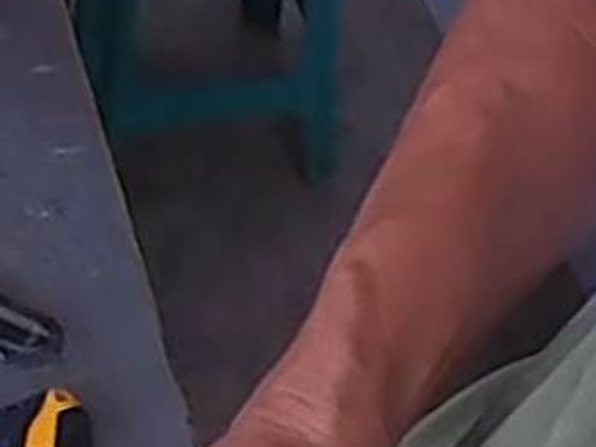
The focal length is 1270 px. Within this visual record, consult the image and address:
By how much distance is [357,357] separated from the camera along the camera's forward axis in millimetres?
323

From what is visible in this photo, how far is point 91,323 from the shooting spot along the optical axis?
2.025 feet

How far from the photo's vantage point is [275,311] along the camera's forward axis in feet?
5.620

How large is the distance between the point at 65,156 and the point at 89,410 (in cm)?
17.6

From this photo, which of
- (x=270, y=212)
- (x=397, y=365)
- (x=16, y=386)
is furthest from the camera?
(x=270, y=212)

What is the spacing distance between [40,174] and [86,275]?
74 millimetres

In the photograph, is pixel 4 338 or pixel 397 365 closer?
pixel 397 365

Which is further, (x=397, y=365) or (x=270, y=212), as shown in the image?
(x=270, y=212)

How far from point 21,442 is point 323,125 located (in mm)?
1294

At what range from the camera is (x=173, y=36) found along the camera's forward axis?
6.196ft

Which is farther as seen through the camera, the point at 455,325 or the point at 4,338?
the point at 4,338

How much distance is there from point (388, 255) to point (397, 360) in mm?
32

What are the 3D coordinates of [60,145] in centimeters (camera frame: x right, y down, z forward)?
(-13.2, -4.3, 70.4)

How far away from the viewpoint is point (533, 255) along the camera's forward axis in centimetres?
39.2

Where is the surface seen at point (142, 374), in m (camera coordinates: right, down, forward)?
(-0.074, 0.072, 0.601)

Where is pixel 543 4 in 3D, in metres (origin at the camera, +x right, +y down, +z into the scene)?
(0.076, -0.067, 0.400)

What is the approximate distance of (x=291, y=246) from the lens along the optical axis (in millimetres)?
1752

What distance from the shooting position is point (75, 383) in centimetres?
58.9

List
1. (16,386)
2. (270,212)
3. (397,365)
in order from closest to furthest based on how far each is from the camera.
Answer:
(397,365)
(16,386)
(270,212)

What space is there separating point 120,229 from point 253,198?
1071 millimetres

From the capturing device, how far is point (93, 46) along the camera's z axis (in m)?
1.667

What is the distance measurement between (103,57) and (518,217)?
137.2 cm

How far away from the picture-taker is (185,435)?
0.588 m
